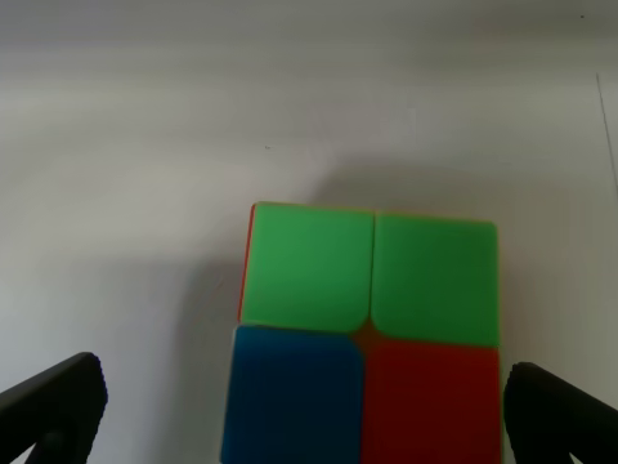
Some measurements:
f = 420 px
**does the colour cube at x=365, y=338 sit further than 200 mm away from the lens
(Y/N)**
N

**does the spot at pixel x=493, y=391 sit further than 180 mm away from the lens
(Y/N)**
N

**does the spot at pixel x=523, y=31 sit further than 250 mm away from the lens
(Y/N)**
N

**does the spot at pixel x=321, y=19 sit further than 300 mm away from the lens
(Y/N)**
N

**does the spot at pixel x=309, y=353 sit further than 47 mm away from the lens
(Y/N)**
Y

